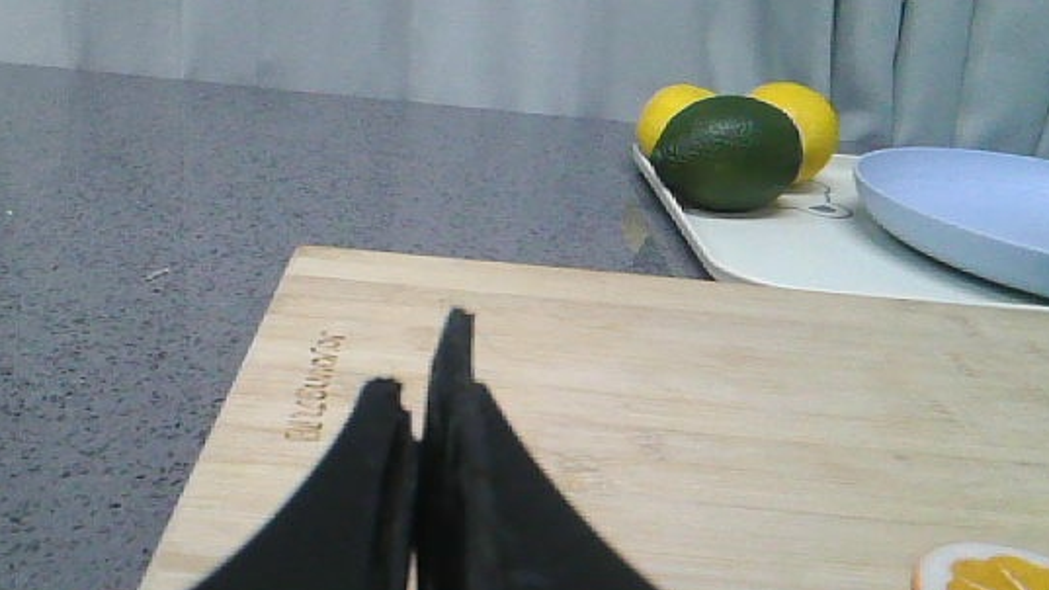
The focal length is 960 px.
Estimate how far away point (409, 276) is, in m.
0.389
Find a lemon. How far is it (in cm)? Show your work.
Position in the image: (805, 104)
Endpoints: (783, 82), (826, 163)
Apparent span = √((826 - 783)² + (163 - 82)²) = 92 px
Actual span ≈ 5.9 cm
Depth = focal length × actual span / apparent span = 960 × 5.9 / 92 = 61.6 cm
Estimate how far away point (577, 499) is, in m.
0.265
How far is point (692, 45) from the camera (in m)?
0.766
